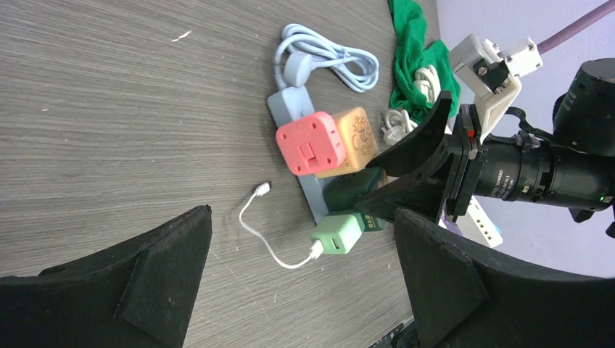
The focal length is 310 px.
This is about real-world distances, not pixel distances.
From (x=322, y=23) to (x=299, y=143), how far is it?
0.224m

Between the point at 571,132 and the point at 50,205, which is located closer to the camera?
the point at 50,205

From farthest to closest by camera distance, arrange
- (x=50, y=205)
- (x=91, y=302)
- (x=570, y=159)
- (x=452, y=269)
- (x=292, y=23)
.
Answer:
(x=292, y=23), (x=570, y=159), (x=50, y=205), (x=452, y=269), (x=91, y=302)

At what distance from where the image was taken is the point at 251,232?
315 mm

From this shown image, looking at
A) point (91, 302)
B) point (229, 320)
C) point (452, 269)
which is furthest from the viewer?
point (229, 320)

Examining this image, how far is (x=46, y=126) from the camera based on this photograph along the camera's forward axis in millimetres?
206

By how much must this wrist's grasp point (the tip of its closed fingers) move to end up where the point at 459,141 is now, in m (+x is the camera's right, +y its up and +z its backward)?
(0.120, 0.044, -0.091)

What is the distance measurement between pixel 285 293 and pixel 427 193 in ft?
0.601

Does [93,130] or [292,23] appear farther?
[292,23]

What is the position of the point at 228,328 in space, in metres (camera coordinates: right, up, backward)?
(-0.073, -0.140, -0.286)

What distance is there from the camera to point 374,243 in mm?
471

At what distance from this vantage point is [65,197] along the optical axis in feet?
0.687

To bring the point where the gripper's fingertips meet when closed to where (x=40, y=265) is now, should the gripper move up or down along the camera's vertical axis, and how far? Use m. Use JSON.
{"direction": "down", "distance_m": 0.039}

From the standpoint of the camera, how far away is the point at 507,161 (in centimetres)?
25.4

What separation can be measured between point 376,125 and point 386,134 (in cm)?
2.2

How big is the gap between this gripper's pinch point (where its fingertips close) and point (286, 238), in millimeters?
206

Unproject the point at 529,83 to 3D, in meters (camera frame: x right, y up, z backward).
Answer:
(0.490, 0.206, -0.685)

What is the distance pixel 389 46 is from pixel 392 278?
0.408 metres

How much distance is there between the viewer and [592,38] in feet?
2.015

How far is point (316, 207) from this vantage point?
1.191 feet

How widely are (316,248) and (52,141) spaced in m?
0.228

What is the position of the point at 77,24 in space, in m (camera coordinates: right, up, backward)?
(-0.167, 0.110, -0.225)

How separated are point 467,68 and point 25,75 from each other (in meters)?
0.302

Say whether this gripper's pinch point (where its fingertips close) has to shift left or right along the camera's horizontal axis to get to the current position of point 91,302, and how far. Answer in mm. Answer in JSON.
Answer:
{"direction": "left", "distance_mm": 44}

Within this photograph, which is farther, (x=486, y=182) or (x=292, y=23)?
(x=292, y=23)

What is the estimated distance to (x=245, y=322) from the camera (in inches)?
11.80

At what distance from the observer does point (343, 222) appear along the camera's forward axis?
1.023 ft
